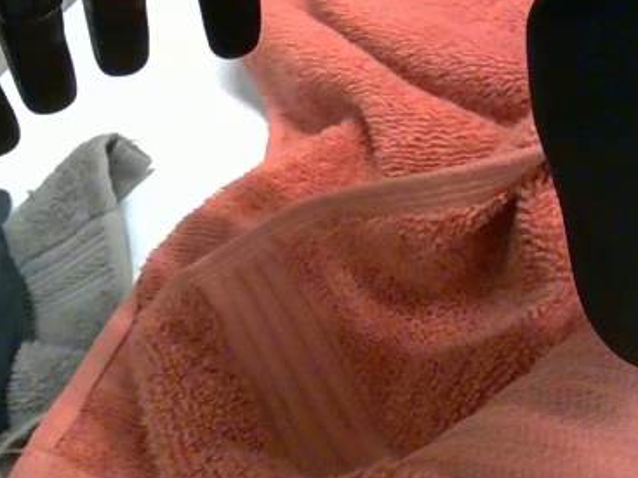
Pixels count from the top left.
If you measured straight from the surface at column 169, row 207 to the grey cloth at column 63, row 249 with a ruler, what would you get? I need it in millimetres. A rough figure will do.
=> Roughly 49 mm.
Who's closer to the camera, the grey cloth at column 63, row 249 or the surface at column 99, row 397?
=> The surface at column 99, row 397.
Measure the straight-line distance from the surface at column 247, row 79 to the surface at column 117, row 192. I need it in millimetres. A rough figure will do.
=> Roughly 84 mm.
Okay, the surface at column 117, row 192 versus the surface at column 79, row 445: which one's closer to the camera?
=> The surface at column 79, row 445.
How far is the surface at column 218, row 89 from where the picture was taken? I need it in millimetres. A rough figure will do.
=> Roughly 339 mm.
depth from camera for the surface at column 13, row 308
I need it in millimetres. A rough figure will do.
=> Roughly 253 mm.
